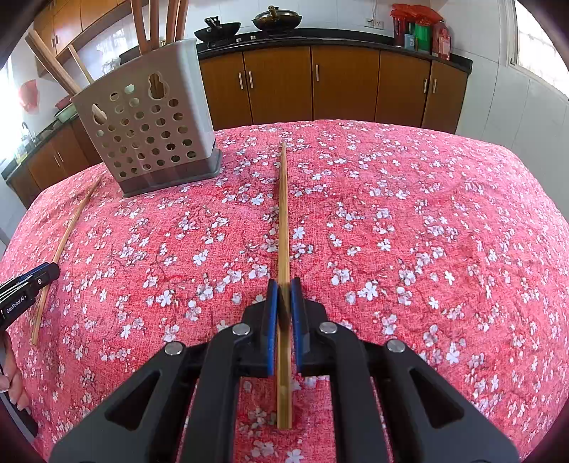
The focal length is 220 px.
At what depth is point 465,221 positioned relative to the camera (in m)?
0.154

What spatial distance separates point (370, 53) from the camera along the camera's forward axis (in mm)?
881

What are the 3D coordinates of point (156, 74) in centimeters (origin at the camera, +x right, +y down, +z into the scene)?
(-10.4, -12.8, 12.1)

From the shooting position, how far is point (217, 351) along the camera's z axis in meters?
0.061

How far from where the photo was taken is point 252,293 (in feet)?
0.423

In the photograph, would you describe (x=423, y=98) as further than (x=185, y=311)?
Yes

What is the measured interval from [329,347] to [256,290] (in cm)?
7.1

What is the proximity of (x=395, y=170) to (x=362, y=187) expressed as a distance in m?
0.056

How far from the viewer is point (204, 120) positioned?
0.182 meters

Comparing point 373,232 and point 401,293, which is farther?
point 373,232

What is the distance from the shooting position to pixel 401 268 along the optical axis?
0.428 feet

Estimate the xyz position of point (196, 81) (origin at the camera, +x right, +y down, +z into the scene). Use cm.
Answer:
(-8.0, -13.5, 15.2)

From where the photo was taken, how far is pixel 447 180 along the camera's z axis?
0.195 metres

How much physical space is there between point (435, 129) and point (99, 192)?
1.852m

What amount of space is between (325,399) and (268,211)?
5.44 inches

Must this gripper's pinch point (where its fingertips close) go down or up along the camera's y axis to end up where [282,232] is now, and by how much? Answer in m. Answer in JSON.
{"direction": "up", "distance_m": 0.036}

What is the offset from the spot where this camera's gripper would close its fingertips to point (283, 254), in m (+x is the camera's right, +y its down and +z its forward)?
(-0.002, -0.022, 0.013)

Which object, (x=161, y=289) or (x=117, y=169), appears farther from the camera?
(x=117, y=169)

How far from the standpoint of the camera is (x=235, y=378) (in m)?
0.054

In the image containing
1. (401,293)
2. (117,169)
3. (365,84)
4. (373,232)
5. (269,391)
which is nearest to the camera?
(269,391)

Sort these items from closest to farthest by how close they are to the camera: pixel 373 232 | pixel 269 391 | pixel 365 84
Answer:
pixel 269 391 < pixel 373 232 < pixel 365 84

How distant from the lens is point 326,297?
0.124 m

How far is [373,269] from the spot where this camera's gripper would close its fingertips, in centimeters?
5.8

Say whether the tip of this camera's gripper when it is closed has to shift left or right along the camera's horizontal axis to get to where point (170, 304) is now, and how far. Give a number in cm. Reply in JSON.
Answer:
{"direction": "left", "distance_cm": 7.6}

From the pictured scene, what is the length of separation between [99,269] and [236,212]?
14.1 centimetres

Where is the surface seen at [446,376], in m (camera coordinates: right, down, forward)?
(0.093, 0.083, 0.079)

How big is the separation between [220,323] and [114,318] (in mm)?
87
